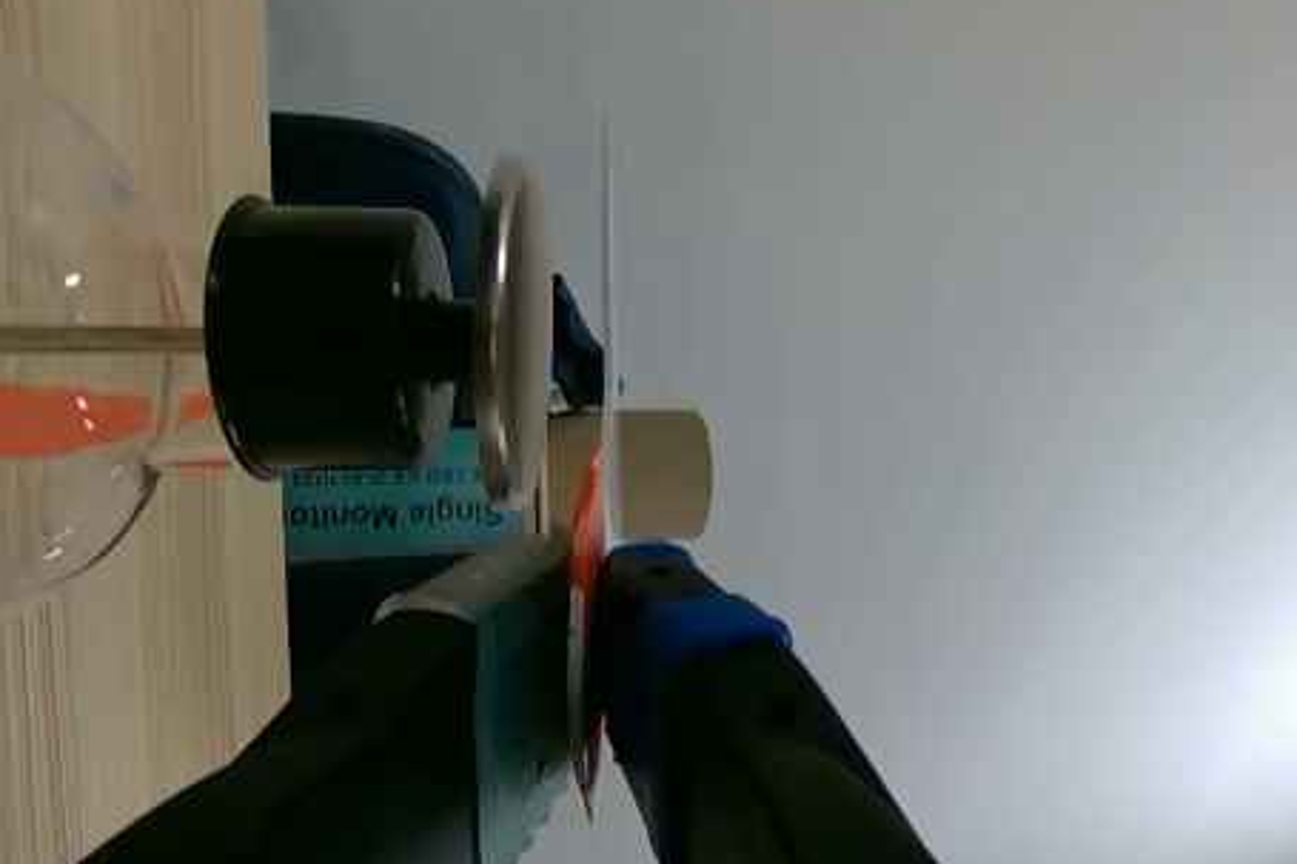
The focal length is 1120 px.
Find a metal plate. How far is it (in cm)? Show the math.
Location: (505, 332)
Edge pixels: (513, 158), (513, 508)
Size in pixels = 508 − 158 = 350 px
True size ≈ 4.6 cm
Distance from the camera = focal length × true size / size in pixels = 1120 × 4.6 / 350 = 14.7 cm
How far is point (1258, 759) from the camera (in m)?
1.700
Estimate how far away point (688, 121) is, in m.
0.901
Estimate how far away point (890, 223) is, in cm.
97.7
